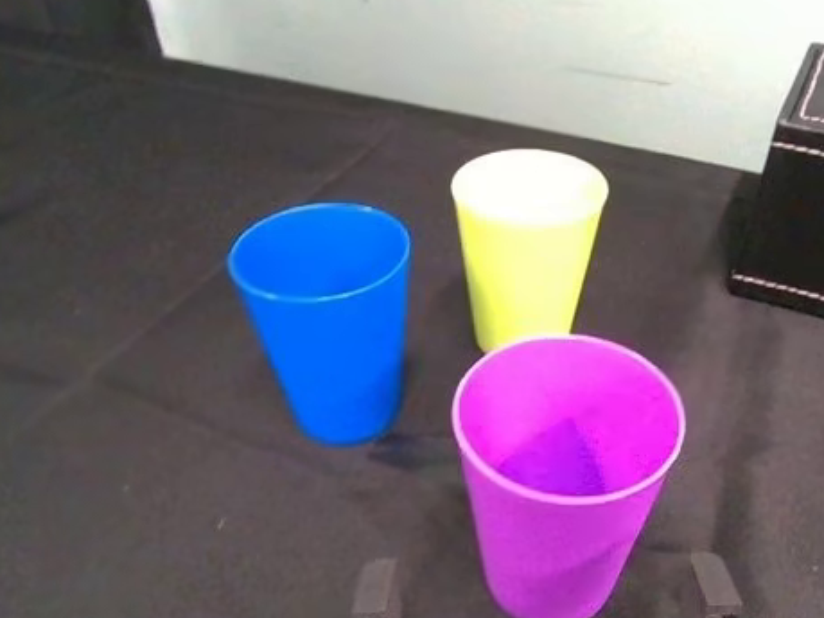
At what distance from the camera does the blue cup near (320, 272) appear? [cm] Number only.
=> 29.1
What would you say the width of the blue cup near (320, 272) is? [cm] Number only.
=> 5.4
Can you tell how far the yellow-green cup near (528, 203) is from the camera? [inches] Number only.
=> 12.8
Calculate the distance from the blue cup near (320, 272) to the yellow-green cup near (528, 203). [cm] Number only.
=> 10.0
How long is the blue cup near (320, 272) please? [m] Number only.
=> 0.092
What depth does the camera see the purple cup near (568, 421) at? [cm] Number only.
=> 23.6
